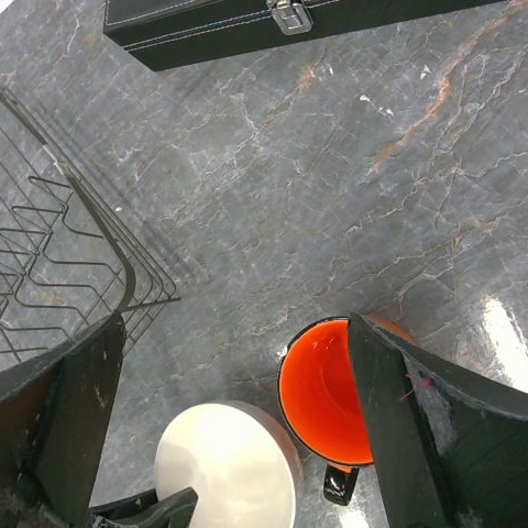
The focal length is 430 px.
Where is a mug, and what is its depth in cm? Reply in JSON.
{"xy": [319, 400], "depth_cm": 31.3}
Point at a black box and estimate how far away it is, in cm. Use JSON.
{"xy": [167, 33], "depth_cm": 37.9}
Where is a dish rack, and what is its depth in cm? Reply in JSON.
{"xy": [15, 252], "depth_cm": 52.4}
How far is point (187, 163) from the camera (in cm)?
42.4
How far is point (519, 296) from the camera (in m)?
0.293
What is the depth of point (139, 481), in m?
0.423
